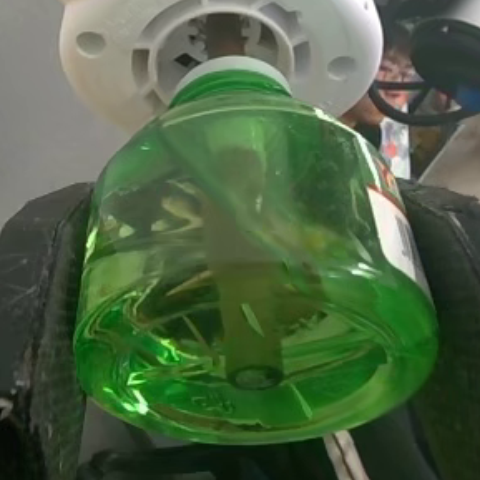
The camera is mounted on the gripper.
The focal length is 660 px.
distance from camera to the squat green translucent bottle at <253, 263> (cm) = 7
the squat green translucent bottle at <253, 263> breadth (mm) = 38
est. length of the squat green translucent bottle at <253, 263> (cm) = 5
